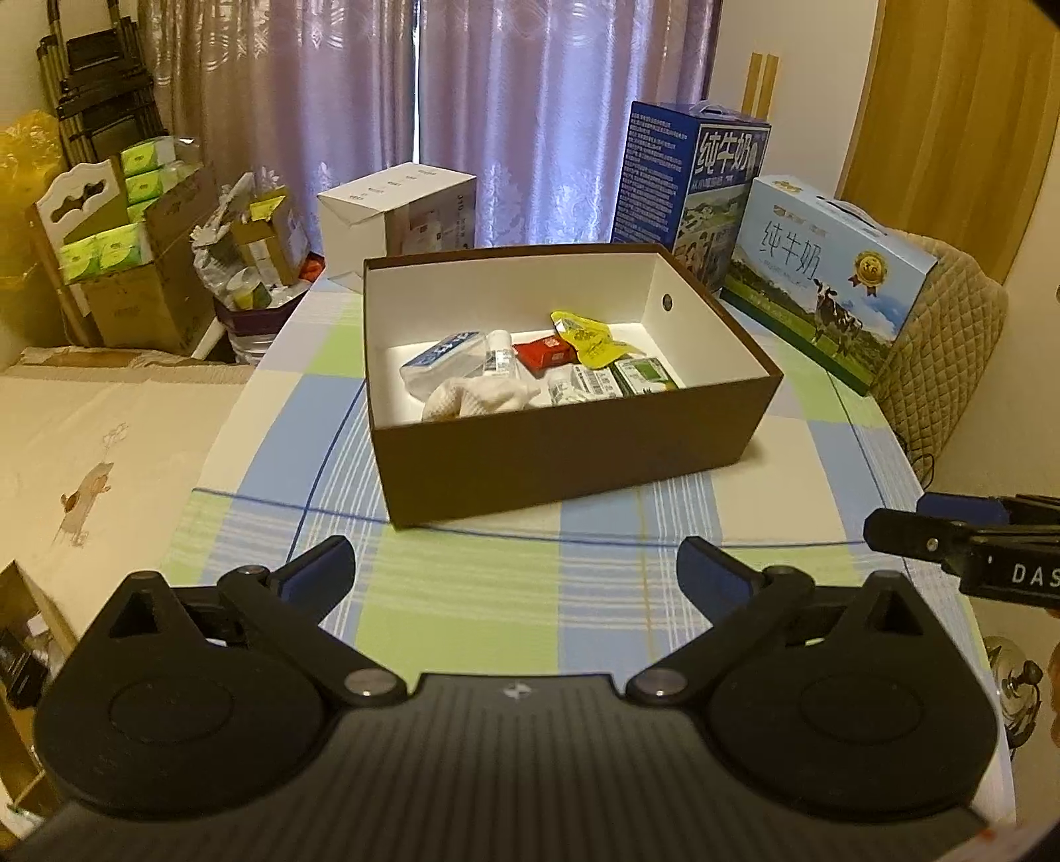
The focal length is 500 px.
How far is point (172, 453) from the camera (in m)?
0.747
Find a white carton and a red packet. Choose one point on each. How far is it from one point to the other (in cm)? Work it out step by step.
White carton: pixel (403, 219), depth: about 55.4 cm
Red packet: pixel (546, 351), depth: about 53.0 cm
Difference in the image plane: about 23.8 cm
Depth difference = 55.4 - 53.0 = 2.4 cm
Total distance = sqrt(difference in the image plane^2 + depth difference^2) = sqrt(23.8^2 + 2.4^2) = 23.9 cm
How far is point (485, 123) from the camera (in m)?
1.290
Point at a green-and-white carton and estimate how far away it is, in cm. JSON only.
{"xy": [647, 374], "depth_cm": 50.3}
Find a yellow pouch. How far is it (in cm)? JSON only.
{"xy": [587, 339], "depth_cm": 54.6}
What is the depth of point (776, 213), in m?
0.559
